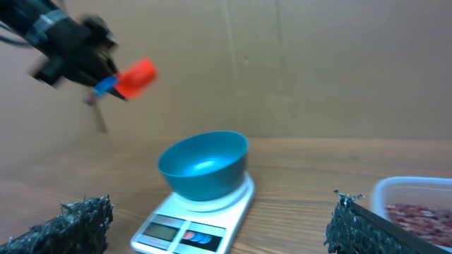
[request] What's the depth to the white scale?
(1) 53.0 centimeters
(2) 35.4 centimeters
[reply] 2
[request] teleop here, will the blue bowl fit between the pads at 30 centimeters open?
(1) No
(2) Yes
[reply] 2
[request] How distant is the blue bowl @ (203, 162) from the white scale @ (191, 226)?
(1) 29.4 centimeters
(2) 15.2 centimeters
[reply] 2
